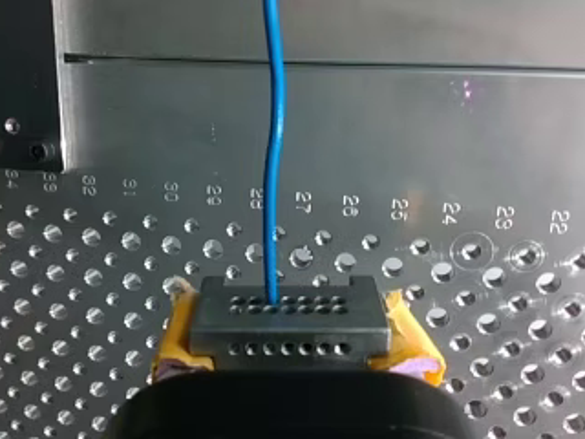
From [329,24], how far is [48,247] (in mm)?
166

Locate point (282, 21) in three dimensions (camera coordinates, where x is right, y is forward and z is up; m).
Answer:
(-0.004, 0.219, 0.078)

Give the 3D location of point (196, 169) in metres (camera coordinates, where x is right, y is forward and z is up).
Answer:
(-0.042, 0.240, 0.022)

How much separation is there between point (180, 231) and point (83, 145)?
58mm

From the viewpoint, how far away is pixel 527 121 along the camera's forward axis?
0.210 m

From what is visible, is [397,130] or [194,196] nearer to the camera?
[397,130]

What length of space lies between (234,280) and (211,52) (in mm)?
99

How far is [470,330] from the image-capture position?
232 millimetres

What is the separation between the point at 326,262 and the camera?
0.779ft

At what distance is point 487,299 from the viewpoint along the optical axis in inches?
8.97

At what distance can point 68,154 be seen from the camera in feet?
0.813

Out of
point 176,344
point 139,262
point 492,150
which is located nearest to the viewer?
point 176,344

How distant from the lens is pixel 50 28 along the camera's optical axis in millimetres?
233

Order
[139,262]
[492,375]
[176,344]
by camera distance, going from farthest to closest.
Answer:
[139,262], [492,375], [176,344]

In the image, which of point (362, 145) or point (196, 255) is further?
point (196, 255)

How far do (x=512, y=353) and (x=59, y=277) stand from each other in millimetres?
211

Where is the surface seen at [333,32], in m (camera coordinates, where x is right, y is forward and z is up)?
(0.016, 0.216, 0.072)

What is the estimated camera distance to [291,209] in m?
0.235

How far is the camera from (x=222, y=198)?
240 millimetres

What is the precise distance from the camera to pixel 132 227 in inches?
9.93

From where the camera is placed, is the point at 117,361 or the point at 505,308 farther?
the point at 117,361

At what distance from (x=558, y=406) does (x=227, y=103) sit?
0.188 metres

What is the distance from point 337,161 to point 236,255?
6.1 centimetres
